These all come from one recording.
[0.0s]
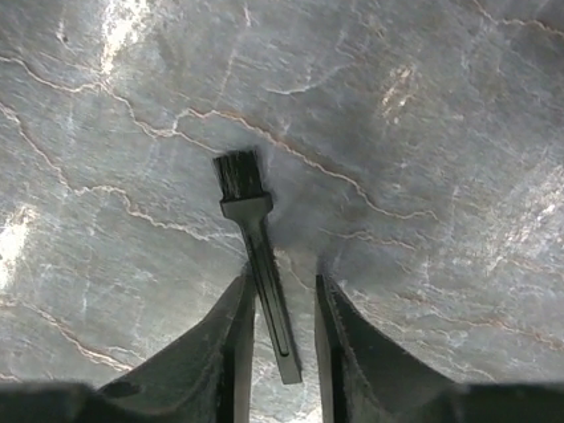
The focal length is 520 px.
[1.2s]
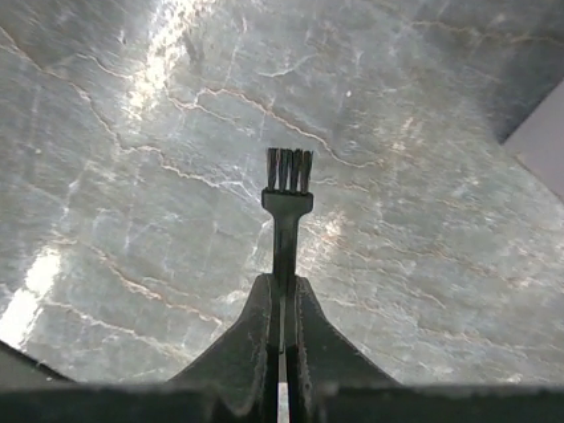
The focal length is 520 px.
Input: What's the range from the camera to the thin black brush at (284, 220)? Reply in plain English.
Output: Seen from the camera, the thin black brush at (284, 220) lies at a depth of 5.4 inches.
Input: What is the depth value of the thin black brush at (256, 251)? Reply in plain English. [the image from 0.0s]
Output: The thin black brush at (256, 251) lies at roughly 5.6 inches from the camera.
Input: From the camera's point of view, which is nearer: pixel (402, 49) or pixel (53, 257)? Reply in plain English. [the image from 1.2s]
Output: When pixel (402, 49) and pixel (53, 257) are compared by distance to the camera, the closer is pixel (402, 49).
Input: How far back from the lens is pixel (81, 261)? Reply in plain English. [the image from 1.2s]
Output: The distance from the camera to pixel (81, 261) comes out to 8.6 inches.
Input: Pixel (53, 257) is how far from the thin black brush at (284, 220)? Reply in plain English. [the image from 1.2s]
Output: The 3D distance between the thin black brush at (284, 220) and pixel (53, 257) comes to 5.0 inches.
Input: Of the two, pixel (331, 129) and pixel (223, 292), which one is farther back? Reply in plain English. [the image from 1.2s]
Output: Between pixel (331, 129) and pixel (223, 292), the one lying at greater depth is pixel (223, 292).
